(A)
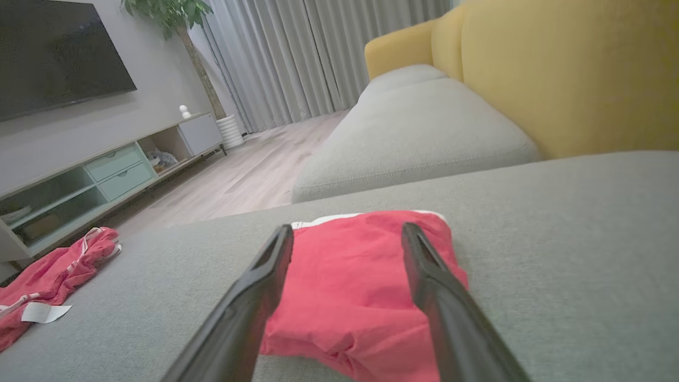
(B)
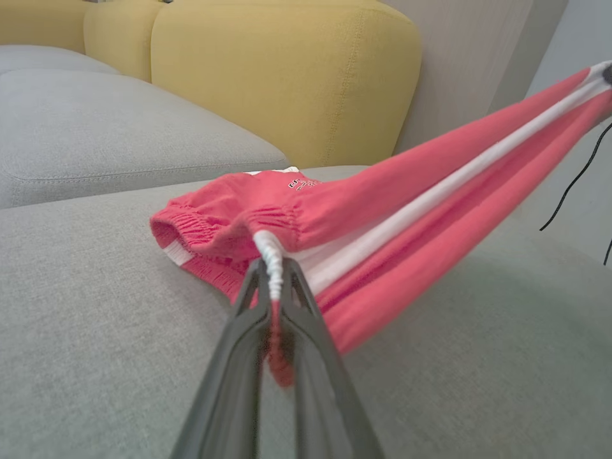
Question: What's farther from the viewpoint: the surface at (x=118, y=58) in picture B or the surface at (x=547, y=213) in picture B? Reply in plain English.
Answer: Between the surface at (x=547, y=213) in picture B and the surface at (x=118, y=58) in picture B, the one that lies farther from the camera is the surface at (x=118, y=58) in picture B.

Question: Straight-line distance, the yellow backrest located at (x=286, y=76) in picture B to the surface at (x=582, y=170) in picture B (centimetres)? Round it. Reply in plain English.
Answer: The straight-line distance between the yellow backrest located at (x=286, y=76) in picture B and the surface at (x=582, y=170) in picture B is 80 cm.

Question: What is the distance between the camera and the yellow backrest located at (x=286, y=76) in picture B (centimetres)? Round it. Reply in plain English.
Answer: The camera is separated from the yellow backrest located at (x=286, y=76) in picture B by 79 cm.

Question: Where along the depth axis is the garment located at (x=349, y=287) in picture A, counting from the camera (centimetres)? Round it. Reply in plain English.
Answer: The depth of the garment located at (x=349, y=287) in picture A is 18 cm.

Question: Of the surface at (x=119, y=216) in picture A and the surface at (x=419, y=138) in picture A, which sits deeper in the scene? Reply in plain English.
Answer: Between the surface at (x=119, y=216) in picture A and the surface at (x=419, y=138) in picture A, the greater distance from the camera belongs to the surface at (x=119, y=216) in picture A.

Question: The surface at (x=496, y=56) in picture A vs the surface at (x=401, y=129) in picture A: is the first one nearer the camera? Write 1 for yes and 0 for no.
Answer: 0

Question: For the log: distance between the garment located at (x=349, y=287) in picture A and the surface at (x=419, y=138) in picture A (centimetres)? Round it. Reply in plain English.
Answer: As the crow flies, the garment located at (x=349, y=287) in picture A to the surface at (x=419, y=138) in picture A is 51 cm.

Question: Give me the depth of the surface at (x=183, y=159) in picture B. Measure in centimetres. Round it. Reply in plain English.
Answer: The surface at (x=183, y=159) in picture B has a depth from the camera of 54 cm.

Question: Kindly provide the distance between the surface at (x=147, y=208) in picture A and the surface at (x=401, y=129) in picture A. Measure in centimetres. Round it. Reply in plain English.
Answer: The straight-line distance between the surface at (x=147, y=208) in picture A and the surface at (x=401, y=129) in picture A is 221 cm.

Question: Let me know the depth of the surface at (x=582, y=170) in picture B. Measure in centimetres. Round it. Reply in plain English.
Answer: In camera coordinates, the surface at (x=582, y=170) in picture B has a depth of 86 cm.

